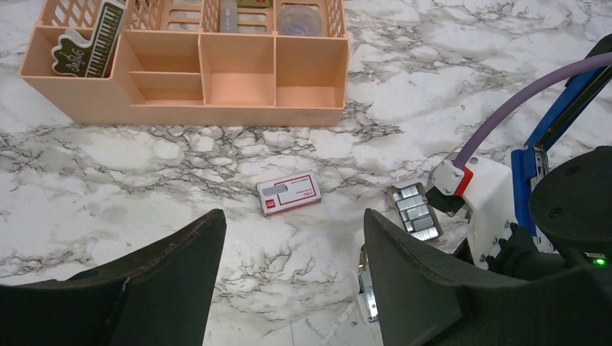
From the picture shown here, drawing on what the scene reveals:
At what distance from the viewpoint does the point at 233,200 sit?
36.2 centimetres

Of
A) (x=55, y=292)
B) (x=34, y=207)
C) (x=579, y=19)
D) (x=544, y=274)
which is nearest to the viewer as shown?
(x=55, y=292)

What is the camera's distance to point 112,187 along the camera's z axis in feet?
1.157

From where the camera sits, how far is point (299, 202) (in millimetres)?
353

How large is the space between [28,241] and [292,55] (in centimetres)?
34.8

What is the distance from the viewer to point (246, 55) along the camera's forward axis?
14.27 inches

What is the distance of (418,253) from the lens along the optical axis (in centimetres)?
9.1

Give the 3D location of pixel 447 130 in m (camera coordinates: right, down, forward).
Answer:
(0.189, -0.064, 0.425)

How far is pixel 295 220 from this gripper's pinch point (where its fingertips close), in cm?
21.4

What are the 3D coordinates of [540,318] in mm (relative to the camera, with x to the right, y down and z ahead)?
(31, 19, 41)

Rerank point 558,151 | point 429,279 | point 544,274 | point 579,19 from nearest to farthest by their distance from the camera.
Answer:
point 429,279 → point 544,274 → point 558,151 → point 579,19

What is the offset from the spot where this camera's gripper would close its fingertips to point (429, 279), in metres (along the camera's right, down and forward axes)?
(0.034, 0.004, -0.080)

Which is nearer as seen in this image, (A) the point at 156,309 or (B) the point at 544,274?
(A) the point at 156,309

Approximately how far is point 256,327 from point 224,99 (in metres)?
0.260

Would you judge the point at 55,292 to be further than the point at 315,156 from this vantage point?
No

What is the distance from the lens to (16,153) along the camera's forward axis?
355mm

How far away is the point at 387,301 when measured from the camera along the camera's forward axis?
0.103 m

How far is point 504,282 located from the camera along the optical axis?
0.204ft

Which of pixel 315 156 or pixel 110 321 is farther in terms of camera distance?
pixel 315 156

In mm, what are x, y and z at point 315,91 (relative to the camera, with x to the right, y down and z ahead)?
(9, -116, 422)

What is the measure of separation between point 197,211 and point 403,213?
0.238 meters

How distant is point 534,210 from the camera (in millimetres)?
157

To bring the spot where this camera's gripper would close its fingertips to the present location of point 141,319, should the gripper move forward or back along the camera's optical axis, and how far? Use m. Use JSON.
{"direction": "back", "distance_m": 0.077}

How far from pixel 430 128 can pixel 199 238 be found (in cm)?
38.4

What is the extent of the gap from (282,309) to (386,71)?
346 mm

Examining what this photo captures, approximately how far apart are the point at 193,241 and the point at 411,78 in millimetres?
425

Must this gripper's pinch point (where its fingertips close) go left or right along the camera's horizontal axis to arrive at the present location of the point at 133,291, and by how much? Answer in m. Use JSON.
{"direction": "left", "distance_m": 0.031}
